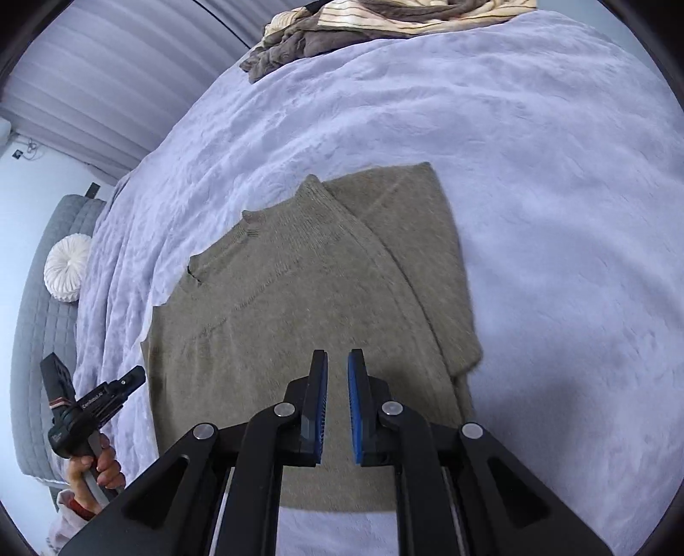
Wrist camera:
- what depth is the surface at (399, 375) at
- Close to 14.5 centimeters.
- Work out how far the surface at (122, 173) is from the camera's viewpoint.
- Its depth is about 142.7 centimeters.
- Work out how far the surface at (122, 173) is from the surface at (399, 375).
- About 237.9 centimeters apart.
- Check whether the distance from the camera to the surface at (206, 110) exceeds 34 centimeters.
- Yes.
